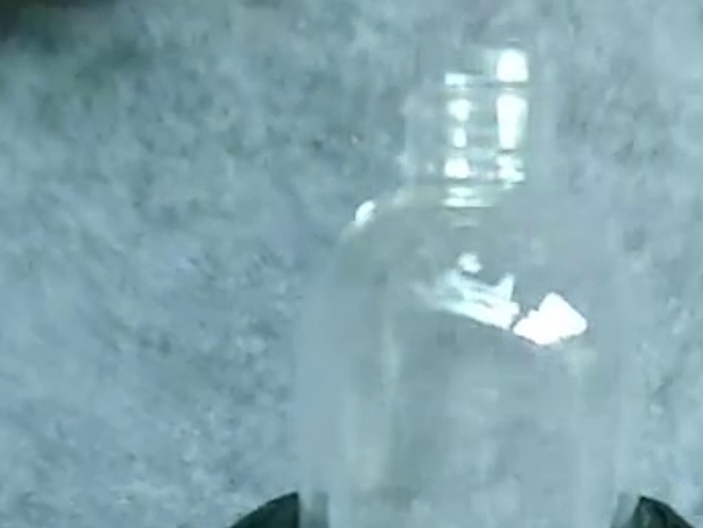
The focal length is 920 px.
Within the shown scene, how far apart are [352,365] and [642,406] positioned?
0.06 metres

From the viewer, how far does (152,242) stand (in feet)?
0.53

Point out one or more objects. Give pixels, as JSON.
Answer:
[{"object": "clear bottle", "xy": [460, 332]}]

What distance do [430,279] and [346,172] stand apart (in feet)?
0.08

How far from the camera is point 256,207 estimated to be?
162 mm

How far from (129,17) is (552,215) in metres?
0.07

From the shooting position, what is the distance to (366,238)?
15.5 centimetres

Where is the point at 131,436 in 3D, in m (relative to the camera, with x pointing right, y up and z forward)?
(-0.038, -0.031, 0.168)

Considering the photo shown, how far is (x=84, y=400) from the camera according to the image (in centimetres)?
16.7

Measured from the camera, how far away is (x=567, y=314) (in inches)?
5.92

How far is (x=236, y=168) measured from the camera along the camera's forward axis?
0.528ft

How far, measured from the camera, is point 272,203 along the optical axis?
162 mm

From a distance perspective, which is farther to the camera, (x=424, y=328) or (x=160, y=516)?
(x=160, y=516)

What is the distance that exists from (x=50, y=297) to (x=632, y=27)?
108 millimetres

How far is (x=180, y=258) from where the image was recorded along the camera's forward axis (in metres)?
0.16

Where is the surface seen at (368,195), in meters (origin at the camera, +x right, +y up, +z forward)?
(0.003, 0.011, 0.158)
